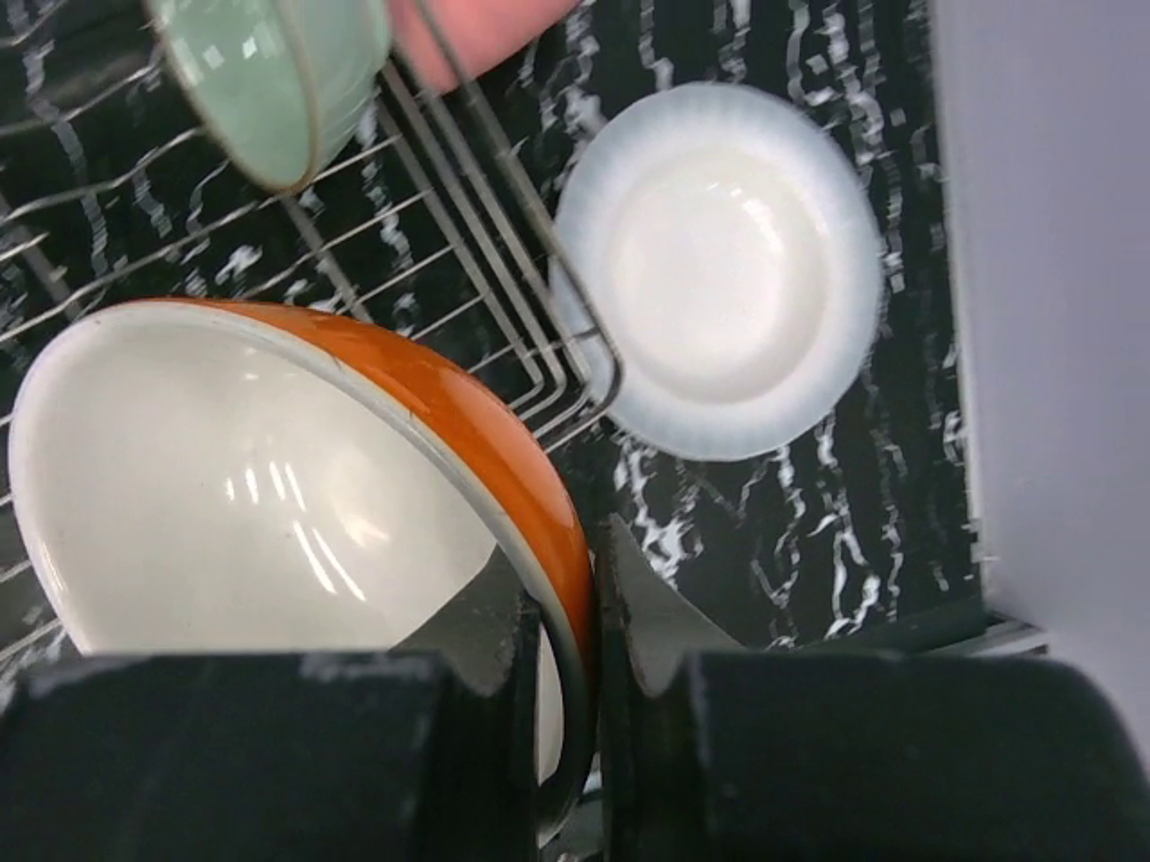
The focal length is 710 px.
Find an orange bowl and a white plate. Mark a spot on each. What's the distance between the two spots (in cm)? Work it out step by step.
Orange bowl: at (252, 485), depth ≈ 16.0 cm
White plate: at (719, 270), depth ≈ 42.9 cm
Gap in the image plane ≈ 19.5 cm
Depth gap = 42.9 − 16.0 = 26.9 cm
Straight-line distance = √(gap in the image plane² + depth gap²) = √(19.5² + 26.9²) = 33.2 cm
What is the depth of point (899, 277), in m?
0.483
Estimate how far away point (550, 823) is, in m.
0.117
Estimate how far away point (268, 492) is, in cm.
16.1
